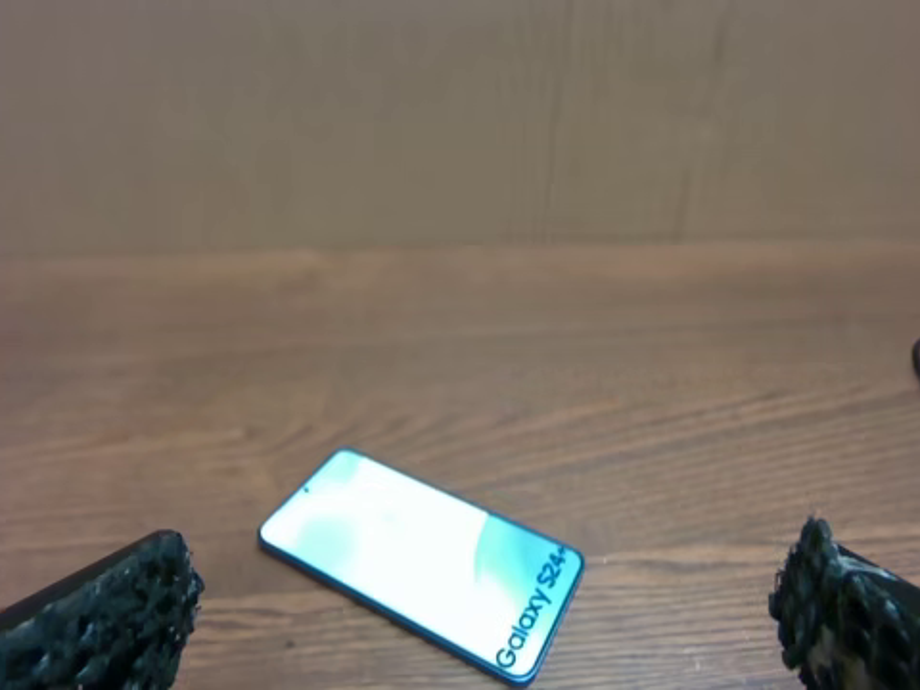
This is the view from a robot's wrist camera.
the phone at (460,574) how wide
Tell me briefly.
Approximately 3 inches.
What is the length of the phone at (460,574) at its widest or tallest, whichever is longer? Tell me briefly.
Roughly 6 inches at its longest.
